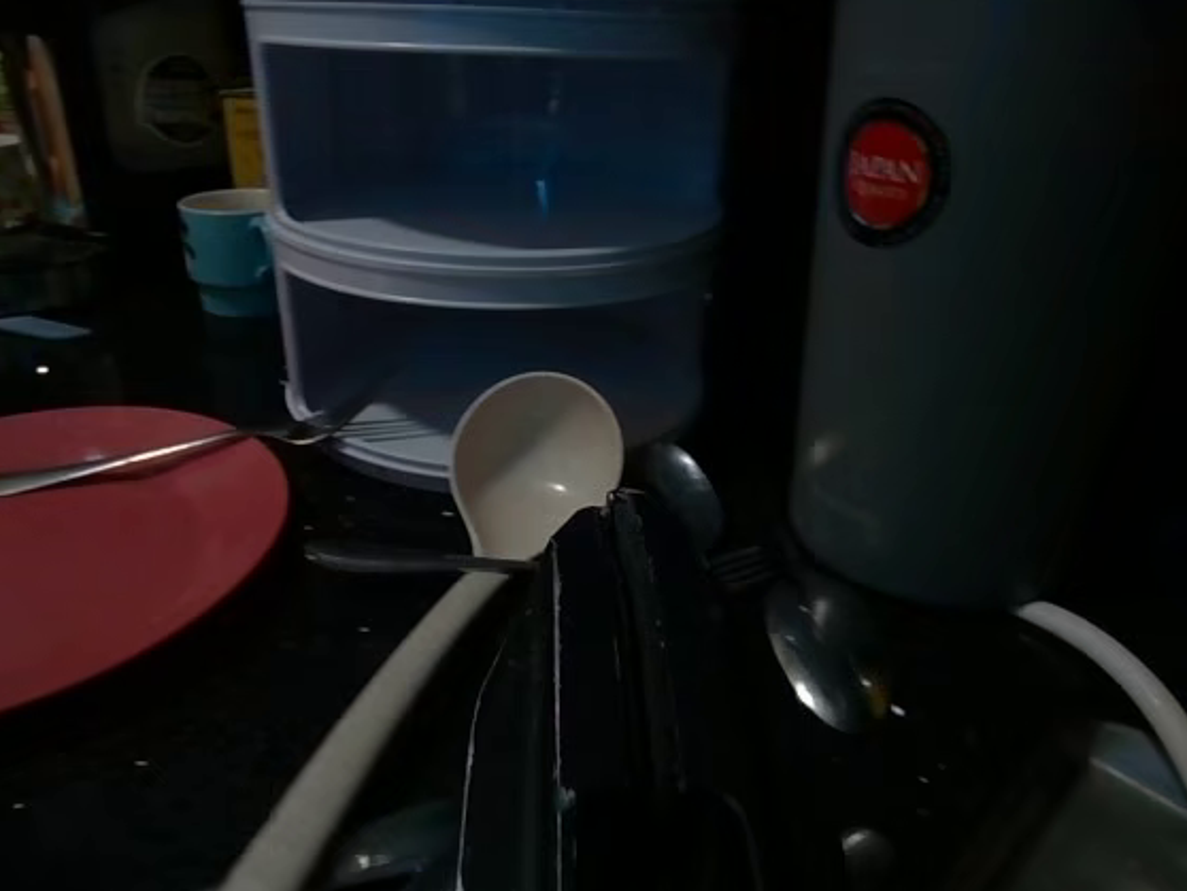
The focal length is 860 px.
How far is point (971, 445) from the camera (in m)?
0.29
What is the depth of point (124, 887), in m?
0.23
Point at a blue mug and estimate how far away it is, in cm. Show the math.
Location: (228, 258)
Edge pixels: (222, 190), (230, 315)
Span in pixels = sqrt((230 - 222)^2 + (315 - 190)^2) = 125 px
Physical span ≈ 9.3 cm
Distance = focal length * physical span / span in pixels = 860 * 9.3 / 125 = 64.0 cm
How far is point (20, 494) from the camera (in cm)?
39.3
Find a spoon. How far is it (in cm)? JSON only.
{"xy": [539, 439], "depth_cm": 32.1}
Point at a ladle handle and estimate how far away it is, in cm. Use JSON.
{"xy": [313, 789], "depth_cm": 22.7}
